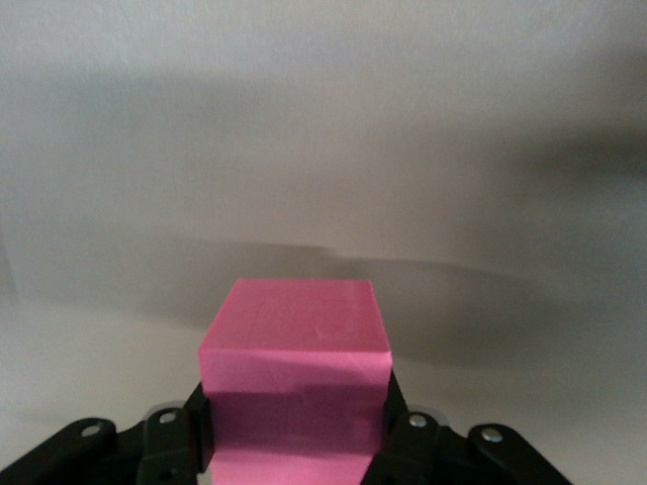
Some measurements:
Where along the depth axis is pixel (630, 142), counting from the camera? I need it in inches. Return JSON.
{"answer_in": 7.5}
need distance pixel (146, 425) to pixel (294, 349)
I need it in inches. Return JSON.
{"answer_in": 1.9}
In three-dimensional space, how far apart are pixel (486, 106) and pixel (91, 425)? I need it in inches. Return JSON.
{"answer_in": 8.0}
